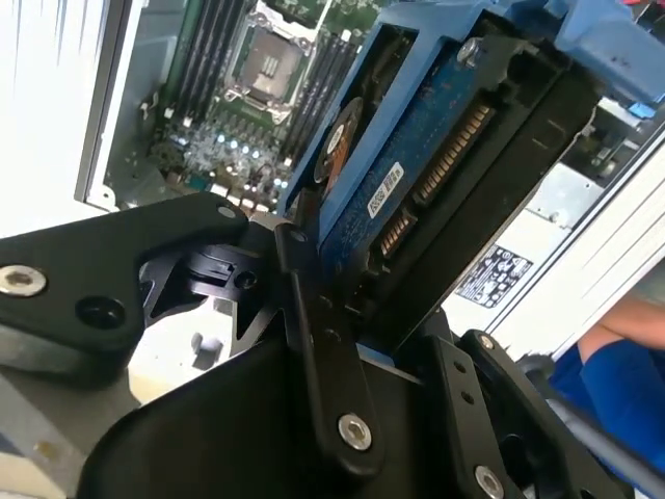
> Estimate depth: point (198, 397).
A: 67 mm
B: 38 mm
A: 67 mm
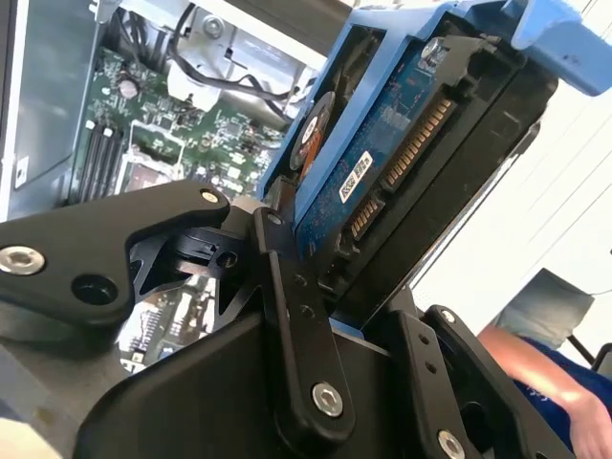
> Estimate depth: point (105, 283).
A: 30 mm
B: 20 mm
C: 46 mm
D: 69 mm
D: 69 mm
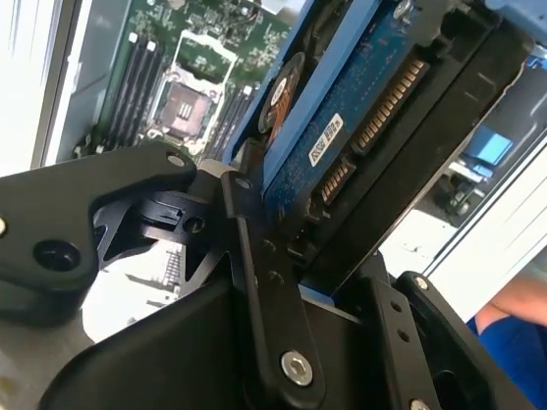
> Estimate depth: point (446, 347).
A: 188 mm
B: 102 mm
B: 102 mm
